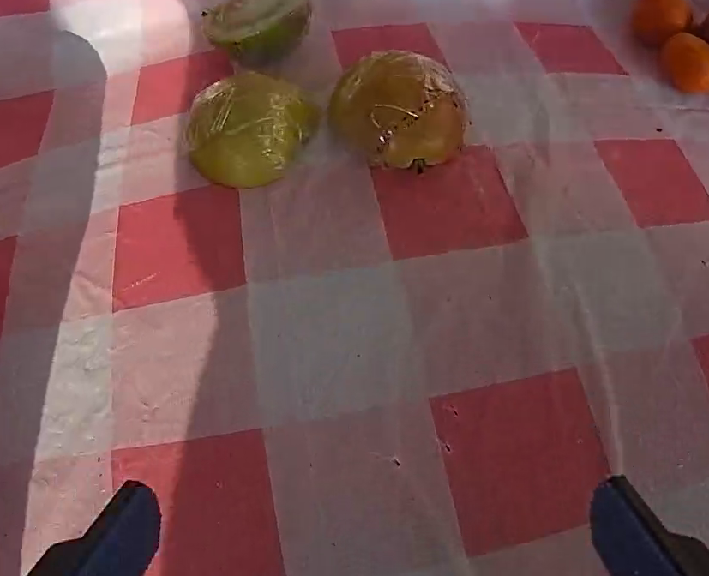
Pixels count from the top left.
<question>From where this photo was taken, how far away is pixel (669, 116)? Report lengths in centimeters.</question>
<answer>25.6 centimeters</answer>
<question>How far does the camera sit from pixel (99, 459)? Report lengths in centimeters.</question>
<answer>16.6 centimeters</answer>
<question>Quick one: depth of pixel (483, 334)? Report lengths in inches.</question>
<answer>7.4 inches</answer>
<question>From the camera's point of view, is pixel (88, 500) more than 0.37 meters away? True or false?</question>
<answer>false</answer>
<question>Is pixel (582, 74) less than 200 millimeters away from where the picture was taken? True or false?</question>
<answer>false</answer>
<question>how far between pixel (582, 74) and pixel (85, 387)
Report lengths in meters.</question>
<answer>0.298 meters</answer>
